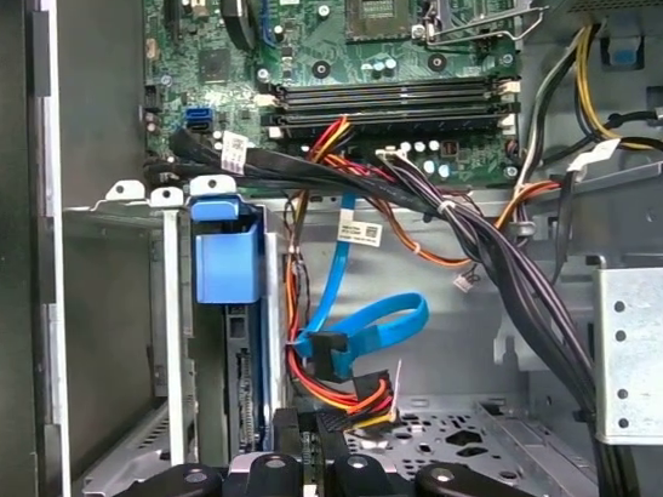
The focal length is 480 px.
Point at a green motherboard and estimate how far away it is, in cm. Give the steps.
Position in the image: (337, 13)
Opposite edges: (146, 67), (516, 67)
Size in the image = 516 - 146 = 370 px
True size ~ 24.4 cm
Depth = focal length * true size / size in the image = 480 * 24.4 / 370 = 31.7 cm
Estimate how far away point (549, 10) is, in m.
0.275
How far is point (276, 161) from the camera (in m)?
0.245
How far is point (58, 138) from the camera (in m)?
0.174
